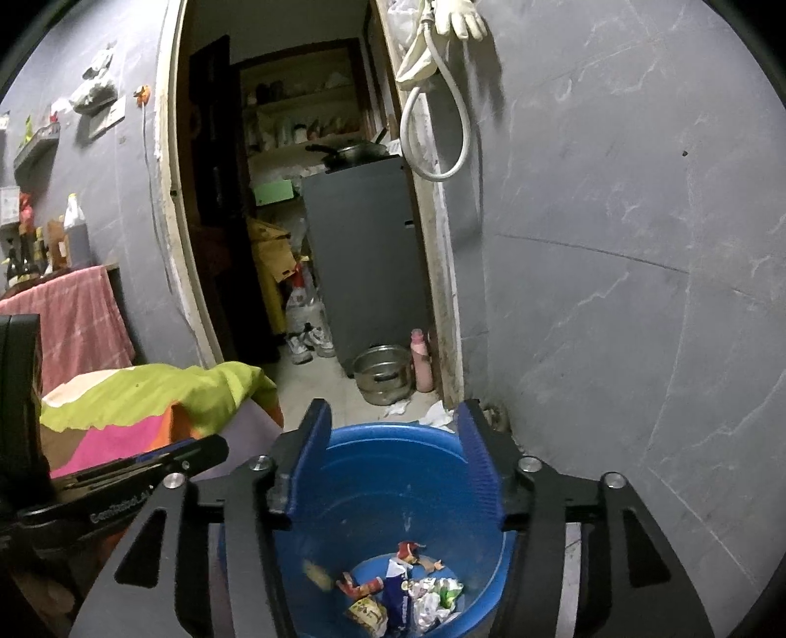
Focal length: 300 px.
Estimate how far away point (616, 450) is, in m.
0.38
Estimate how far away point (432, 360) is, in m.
1.06
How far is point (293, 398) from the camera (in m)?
1.22
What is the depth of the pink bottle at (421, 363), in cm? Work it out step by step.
True span ≈ 23.5 cm
Edge pixels: (417, 329), (425, 392)
Span in the image = √((425 − 417)² + (392 − 329)²) = 64 px
Depth = focal length × true span ÷ span in the image = 300 × 23.5 ÷ 64 = 110.2 cm
